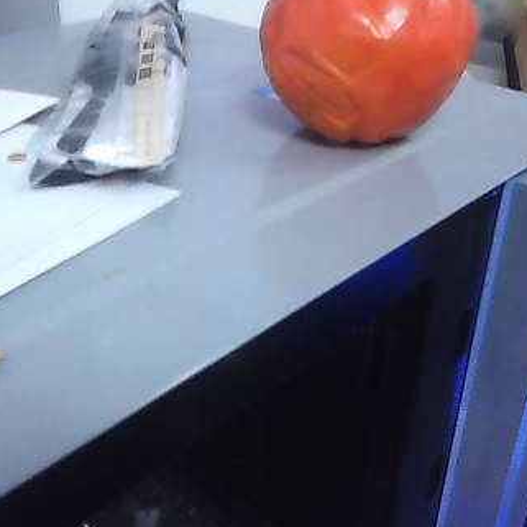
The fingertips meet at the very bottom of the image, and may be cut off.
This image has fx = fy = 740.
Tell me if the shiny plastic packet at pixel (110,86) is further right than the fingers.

no

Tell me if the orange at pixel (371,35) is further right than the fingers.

yes

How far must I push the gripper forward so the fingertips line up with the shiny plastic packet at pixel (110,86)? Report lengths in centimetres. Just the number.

23

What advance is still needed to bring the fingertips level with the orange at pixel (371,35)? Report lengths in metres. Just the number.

0.18

